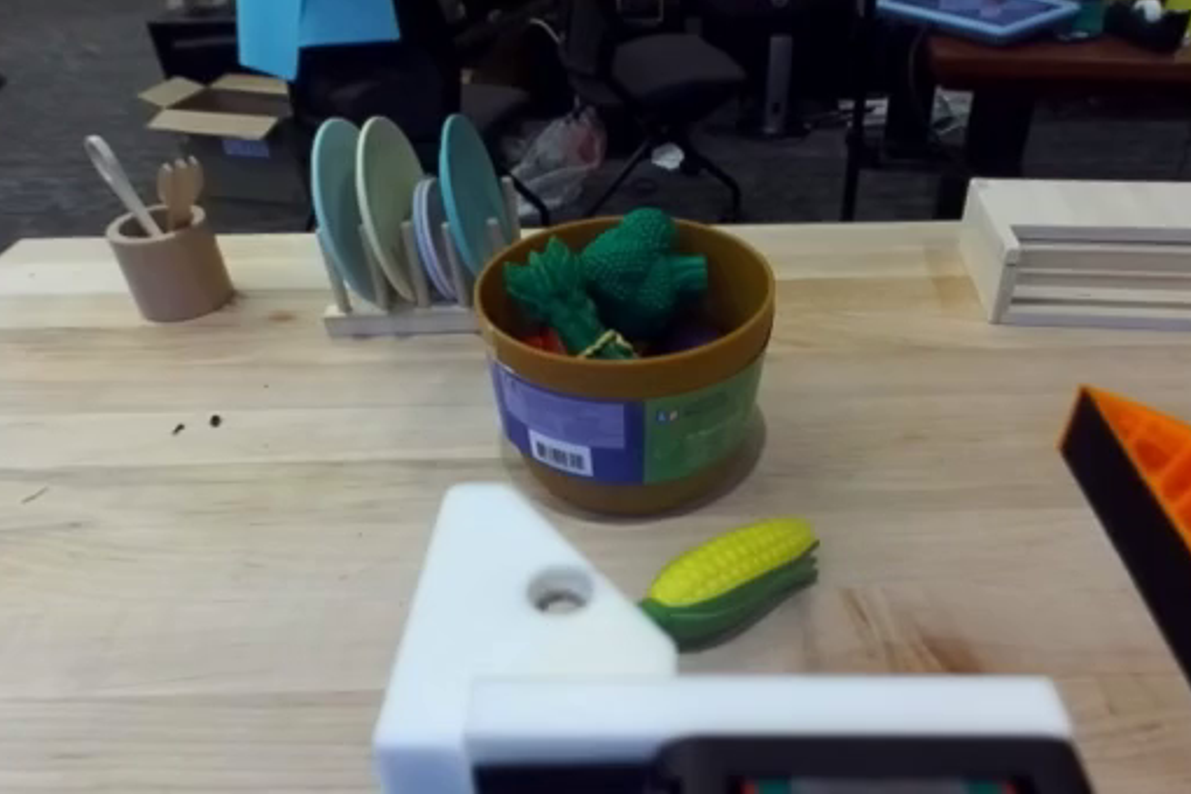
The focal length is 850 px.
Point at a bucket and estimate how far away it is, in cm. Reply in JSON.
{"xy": [624, 428], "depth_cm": 36.3}
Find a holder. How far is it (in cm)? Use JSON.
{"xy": [173, 267], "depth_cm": 54.2}
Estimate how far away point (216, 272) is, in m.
0.568
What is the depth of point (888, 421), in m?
0.465
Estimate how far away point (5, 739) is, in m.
0.319
